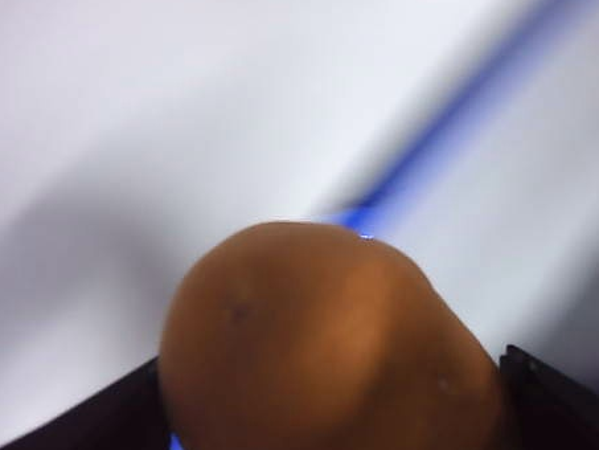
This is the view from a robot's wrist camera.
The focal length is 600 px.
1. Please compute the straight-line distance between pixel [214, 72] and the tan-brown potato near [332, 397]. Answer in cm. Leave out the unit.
16.6
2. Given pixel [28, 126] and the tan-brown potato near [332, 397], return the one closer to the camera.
tan-brown potato near [332, 397]
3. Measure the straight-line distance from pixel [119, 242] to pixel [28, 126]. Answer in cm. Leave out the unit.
4.8
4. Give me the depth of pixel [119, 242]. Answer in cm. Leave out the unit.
22.2
